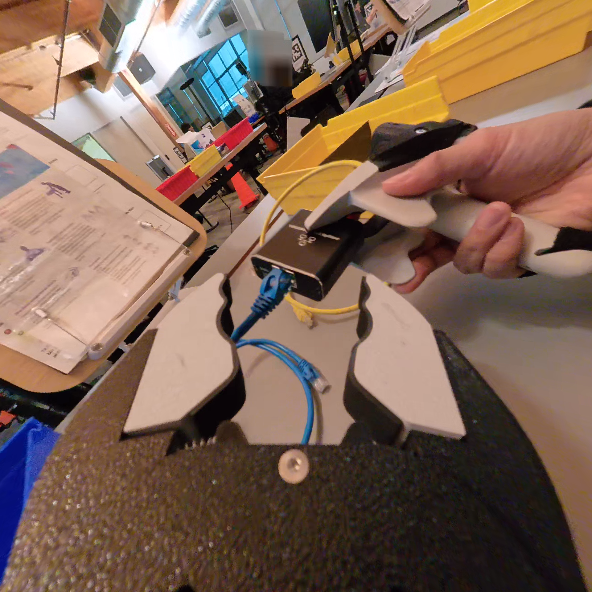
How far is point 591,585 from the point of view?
11.0cm

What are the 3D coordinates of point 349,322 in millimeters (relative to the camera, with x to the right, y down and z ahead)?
(60, 30, 280)

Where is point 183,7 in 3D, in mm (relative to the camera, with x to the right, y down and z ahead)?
(-2226, -5720, 4920)

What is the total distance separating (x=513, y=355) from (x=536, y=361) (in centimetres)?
1.2

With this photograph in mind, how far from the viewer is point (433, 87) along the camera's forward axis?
375mm

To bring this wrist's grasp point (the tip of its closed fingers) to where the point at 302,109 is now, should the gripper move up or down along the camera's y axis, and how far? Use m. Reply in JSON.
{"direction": "up", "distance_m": 2.284}

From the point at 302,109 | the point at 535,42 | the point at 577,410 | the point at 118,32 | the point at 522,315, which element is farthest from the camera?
the point at 118,32

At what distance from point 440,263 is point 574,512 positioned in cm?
15.1

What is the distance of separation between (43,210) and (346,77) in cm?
347.4

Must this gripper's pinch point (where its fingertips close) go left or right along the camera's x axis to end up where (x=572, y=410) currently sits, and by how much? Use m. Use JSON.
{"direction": "right", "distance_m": 0.165}

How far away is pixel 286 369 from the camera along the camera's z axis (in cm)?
28.1

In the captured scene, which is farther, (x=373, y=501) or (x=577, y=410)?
(x=577, y=410)

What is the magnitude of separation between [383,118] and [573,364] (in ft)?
1.572

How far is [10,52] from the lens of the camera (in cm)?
362.0

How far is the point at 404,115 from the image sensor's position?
429mm

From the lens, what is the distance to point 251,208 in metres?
3.461

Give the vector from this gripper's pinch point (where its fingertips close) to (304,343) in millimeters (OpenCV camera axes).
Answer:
(11, 66, 151)

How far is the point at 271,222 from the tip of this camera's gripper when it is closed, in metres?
0.505

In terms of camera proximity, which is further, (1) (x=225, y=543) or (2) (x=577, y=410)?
(2) (x=577, y=410)

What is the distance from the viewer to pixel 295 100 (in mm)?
2855

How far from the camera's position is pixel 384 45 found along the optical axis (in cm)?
365.2

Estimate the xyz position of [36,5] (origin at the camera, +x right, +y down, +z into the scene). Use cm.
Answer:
(-379.2, -425.6, 363.4)

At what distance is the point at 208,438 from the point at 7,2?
21.171ft

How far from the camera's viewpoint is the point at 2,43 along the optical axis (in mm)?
3449

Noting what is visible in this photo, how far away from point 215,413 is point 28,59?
24.215 feet

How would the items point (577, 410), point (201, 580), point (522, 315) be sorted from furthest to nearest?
point (522, 315) → point (577, 410) → point (201, 580)

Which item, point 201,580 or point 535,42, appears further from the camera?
point 535,42
